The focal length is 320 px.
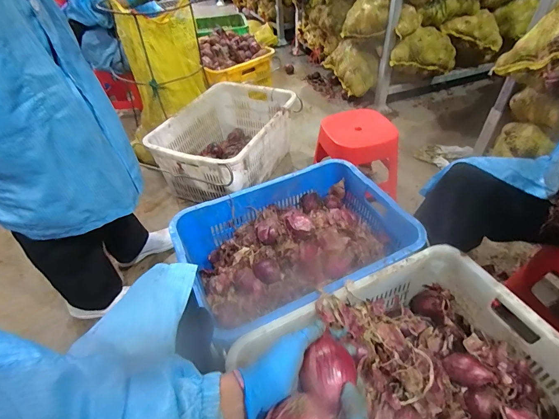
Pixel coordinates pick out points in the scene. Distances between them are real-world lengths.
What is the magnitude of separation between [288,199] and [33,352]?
85.3 cm

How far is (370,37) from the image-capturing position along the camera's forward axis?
171.0 cm

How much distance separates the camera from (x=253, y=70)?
5.951 ft

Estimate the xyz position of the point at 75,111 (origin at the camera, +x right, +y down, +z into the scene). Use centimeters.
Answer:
(-39.3, -18.9, 63.2)

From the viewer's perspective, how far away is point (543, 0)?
1018 millimetres

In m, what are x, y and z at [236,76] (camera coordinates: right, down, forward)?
(-0.234, -0.729, 1.789)

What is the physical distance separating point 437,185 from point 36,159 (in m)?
0.900

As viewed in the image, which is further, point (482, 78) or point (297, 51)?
point (297, 51)

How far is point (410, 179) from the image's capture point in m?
1.417

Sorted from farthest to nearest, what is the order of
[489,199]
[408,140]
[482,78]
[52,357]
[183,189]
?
1. [482,78]
2. [408,140]
3. [183,189]
4. [489,199]
5. [52,357]

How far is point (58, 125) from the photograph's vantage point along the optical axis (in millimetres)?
621

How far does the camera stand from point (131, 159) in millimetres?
862

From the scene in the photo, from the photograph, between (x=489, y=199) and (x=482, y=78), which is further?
(x=482, y=78)

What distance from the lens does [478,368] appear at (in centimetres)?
68.1

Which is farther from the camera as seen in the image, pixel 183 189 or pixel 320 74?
pixel 320 74

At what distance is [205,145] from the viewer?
1530 millimetres

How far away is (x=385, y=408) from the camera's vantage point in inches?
25.15

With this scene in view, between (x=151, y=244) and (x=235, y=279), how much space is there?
1.501ft

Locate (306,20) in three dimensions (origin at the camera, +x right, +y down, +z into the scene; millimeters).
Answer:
(179, -1251, 2139)

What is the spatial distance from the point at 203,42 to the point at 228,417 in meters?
2.033

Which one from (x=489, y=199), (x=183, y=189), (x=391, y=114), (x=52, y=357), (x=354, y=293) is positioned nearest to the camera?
(x=52, y=357)

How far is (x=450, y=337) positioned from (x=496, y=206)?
34.7 centimetres

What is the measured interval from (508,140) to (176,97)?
1355mm
